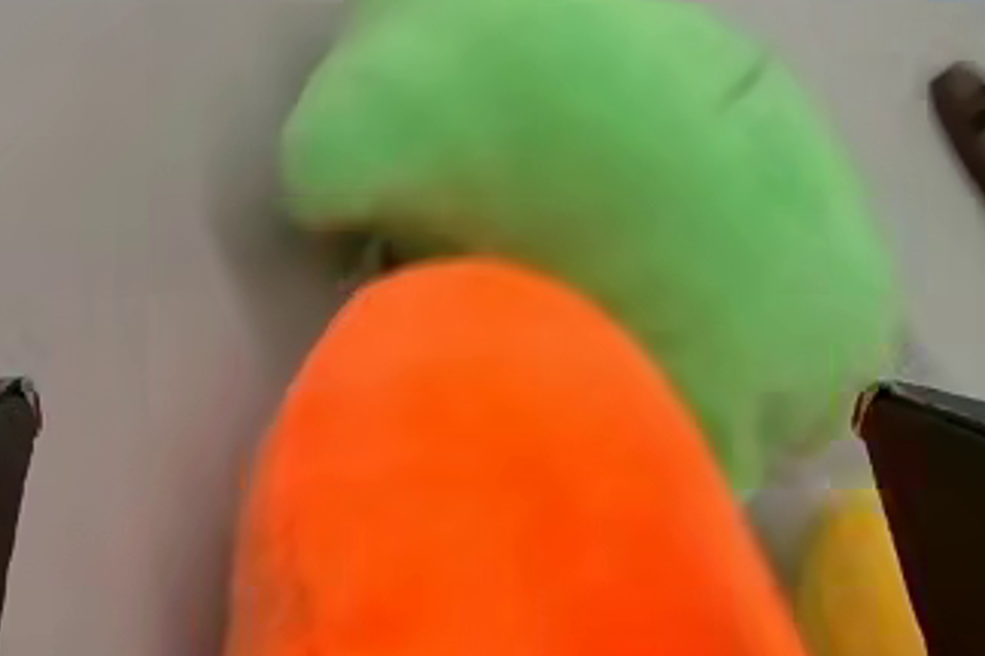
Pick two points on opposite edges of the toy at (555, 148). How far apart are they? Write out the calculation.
Actual size ≈ 10.0 cm
Endpoints: (348, 24), (893, 351)
Apparent size = √((893 − 348)² + (351 − 24)²) = 636 px
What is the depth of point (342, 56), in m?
0.169
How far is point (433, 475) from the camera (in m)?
0.129
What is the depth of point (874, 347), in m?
0.187
